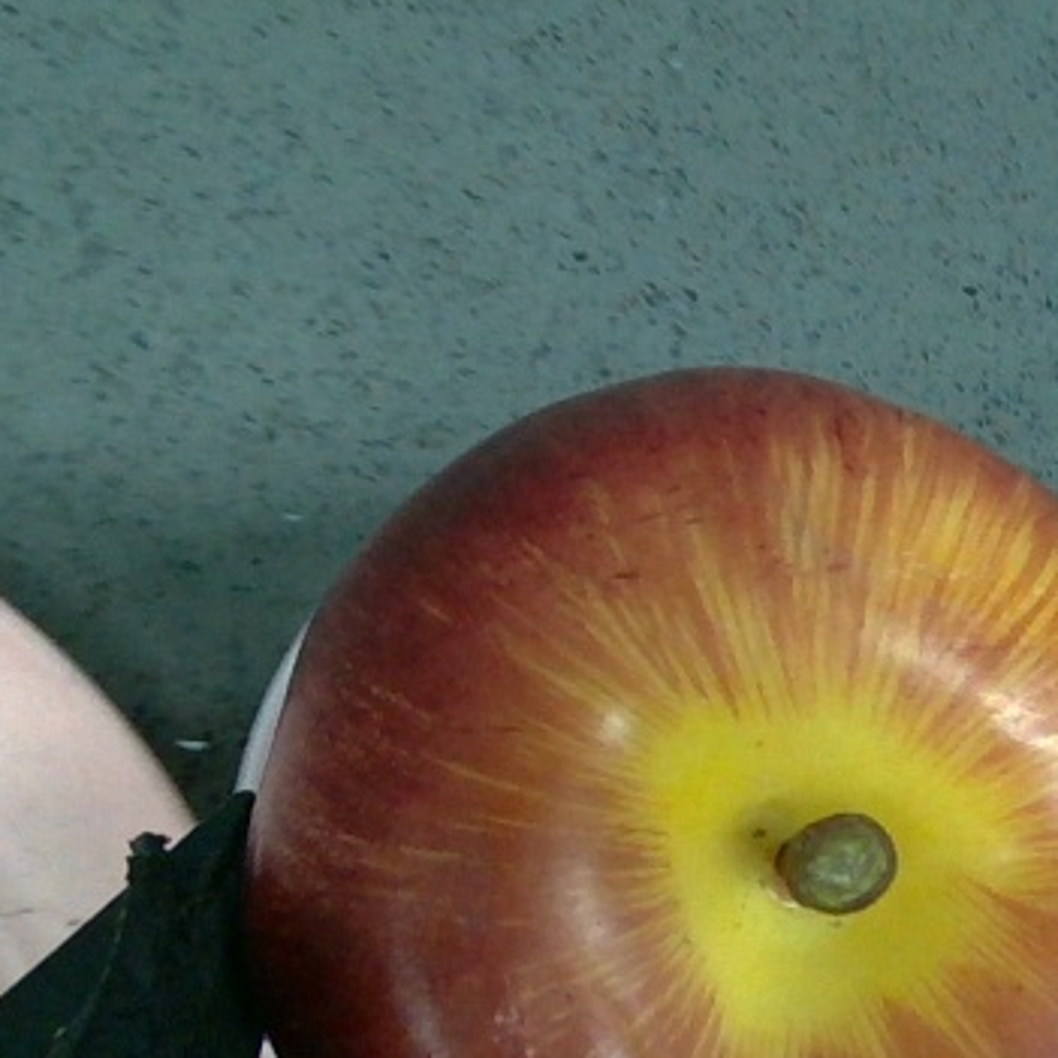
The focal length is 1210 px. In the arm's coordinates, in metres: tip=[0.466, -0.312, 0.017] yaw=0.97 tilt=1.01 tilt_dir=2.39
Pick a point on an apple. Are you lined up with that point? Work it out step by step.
Apple: pixel (767, 917)
Going straight down, the gripper lands at: (744, 845)
Error right in the picture ≈ -0.009 m
Error up in the picture ≈ -0.012 m
Picture right, in the arm's axes = (cos(yaw), sin(yaw)) = (cos(0.97), sin(0.97)) = (0.565, 0.825)
Picture up, in the arm's axes = (-sin(yaw), cos(yaw)) = (-0.825, 0.565)
Move = error right × picture right + error up × picture up = -0.009 × (0.565, 0.825) + (-0.012) × (-0.825, 0.565) = (0.005, -0.014) m
Goal = tip + move = (0.466, -0.312) + (0.005, -0.014) = (0.471, -0.326) m
Distance to move = √(0.005² + (-0.014)²) = 0.015 m
Lined up (within 0.02 m)? 0.015 < 0.02, so yes
